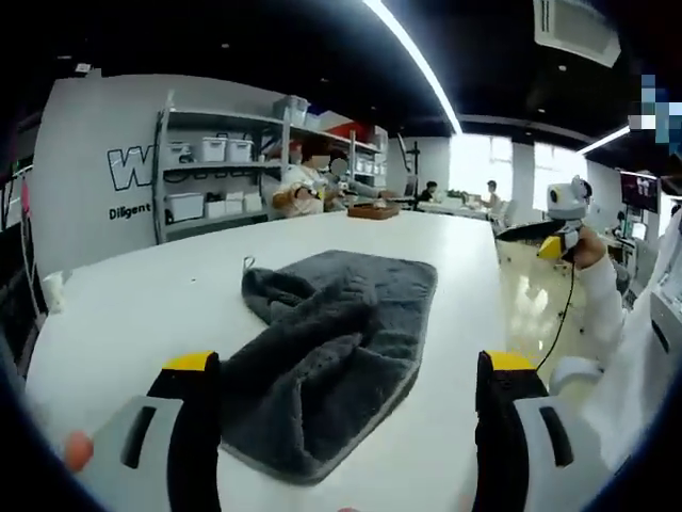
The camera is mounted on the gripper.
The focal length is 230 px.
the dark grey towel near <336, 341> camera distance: 22.9 centimetres.
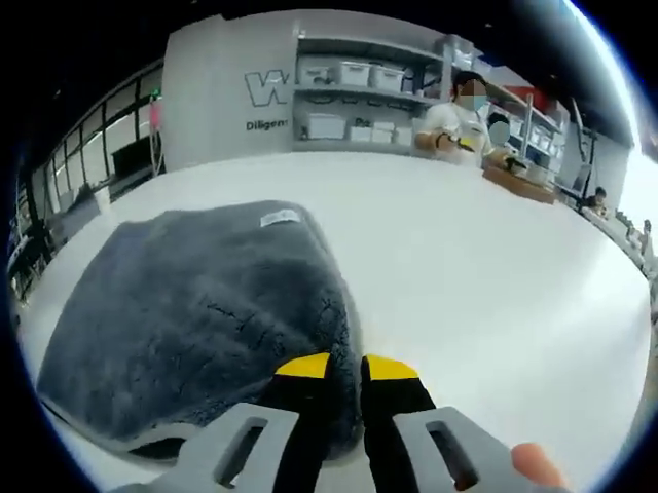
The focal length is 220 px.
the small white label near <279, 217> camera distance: 25.8 centimetres.
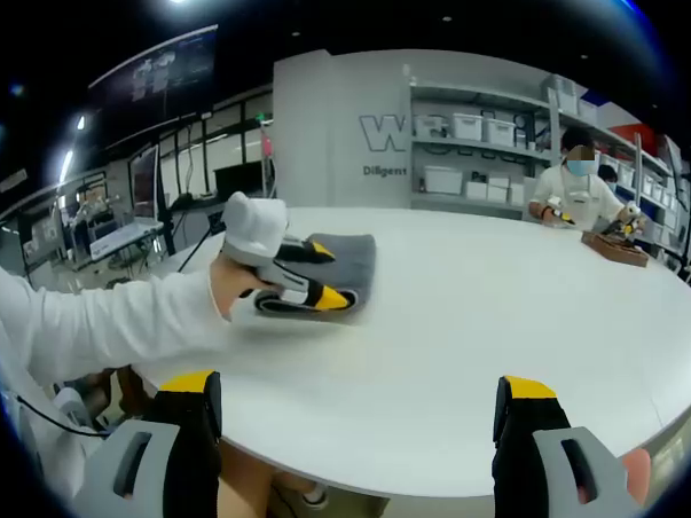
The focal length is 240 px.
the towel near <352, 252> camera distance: 54.1 centimetres.
